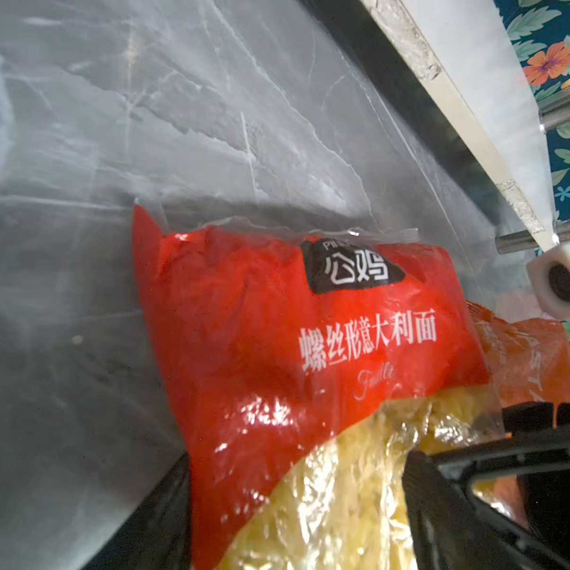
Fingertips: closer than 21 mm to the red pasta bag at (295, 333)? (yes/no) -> no
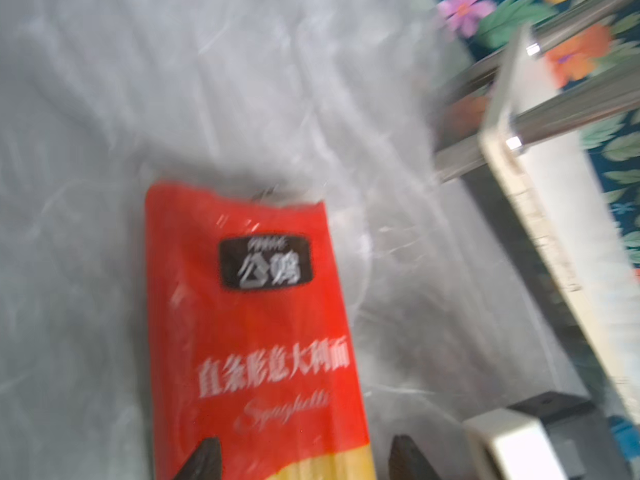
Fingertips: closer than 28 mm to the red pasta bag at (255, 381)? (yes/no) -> no
